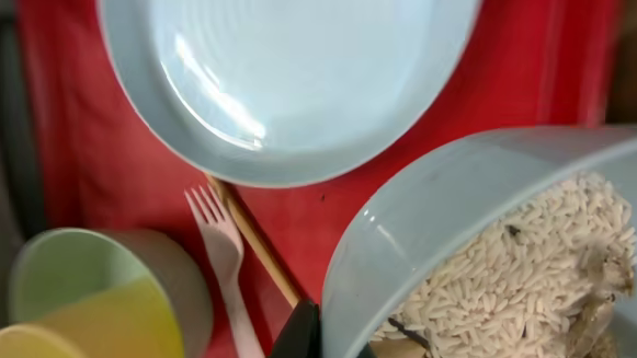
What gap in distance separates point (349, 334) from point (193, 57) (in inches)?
6.85

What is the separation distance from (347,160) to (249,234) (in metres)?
0.074

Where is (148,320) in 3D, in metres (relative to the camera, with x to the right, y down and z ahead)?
(-0.081, 0.067, 0.168)

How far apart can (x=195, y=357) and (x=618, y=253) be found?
0.195 m

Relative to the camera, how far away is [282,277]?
0.660 feet

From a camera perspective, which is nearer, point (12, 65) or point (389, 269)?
point (389, 269)

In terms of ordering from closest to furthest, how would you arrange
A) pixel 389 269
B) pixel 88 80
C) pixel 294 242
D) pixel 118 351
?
pixel 389 269 < pixel 118 351 < pixel 294 242 < pixel 88 80

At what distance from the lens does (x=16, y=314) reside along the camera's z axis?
20.5cm

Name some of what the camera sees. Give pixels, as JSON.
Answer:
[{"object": "bowl", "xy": [445, 208]}]

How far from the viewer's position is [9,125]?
0.702 feet

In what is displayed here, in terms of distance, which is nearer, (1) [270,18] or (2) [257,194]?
(1) [270,18]

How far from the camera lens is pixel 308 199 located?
0.636 ft

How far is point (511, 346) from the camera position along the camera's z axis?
12.1 centimetres

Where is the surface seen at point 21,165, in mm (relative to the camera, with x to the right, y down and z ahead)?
(-184, -8, 219)

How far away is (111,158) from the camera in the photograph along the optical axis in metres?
0.226

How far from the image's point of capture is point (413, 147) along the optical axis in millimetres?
175

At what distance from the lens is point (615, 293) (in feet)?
0.378

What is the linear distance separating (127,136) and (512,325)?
22.4 cm
